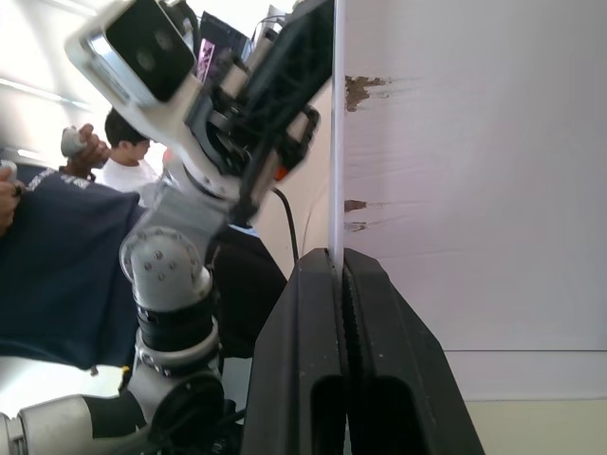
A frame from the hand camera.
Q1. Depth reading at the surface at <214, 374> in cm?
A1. 30.3 cm

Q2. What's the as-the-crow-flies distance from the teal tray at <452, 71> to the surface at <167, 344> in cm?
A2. This image doesn't seem to have a teal tray in it.

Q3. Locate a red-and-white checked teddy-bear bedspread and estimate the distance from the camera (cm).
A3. I'd need a view that shows the red-and-white checked teddy-bear bedspread, and this one doesn't.

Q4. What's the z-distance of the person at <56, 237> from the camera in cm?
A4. 96.1 cm

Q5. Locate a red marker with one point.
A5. I don't see the red marker anywhere in the frame.

